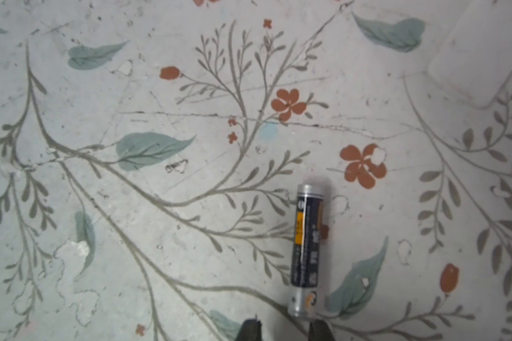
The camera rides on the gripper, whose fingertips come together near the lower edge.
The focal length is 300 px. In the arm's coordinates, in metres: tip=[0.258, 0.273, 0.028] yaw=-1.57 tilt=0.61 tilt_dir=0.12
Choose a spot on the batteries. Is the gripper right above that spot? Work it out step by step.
Batteries: pixel (306, 250)
Where the gripper would land: (285, 322)
Gap right in the picture ≈ 0.008 m
Gap up in the picture ≈ 0.025 m
Picture right, in the arm's axes = (cos(yaw), sin(yaw)) = (cos(-1.57), sin(-1.57)) = (0.001, -1.000)
Picture up, in the arm's axes = (-sin(yaw), cos(yaw)) = (1.000, 0.001)
Move = gap right × picture right + gap up × picture up = 0.008 × (0.001, -1.000) + 0.025 × (1.000, 0.001) = (0.025, -0.008) m
Target = tip + move = (0.258, 0.273) + (0.025, -0.008) = (0.283, 0.265) m
Length of the move = √(0.025² + (-0.008)²) = 0.026 m
Lined up (within 0.02 m)? 0.026 ≥ 0.02, so no
